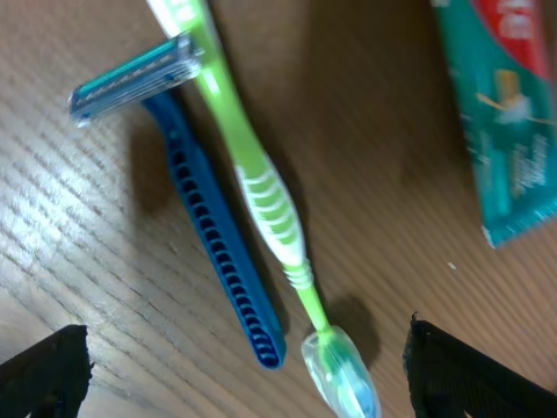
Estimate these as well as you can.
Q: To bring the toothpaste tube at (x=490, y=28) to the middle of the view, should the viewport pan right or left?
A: Right
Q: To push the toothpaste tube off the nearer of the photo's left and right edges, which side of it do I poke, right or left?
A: Left
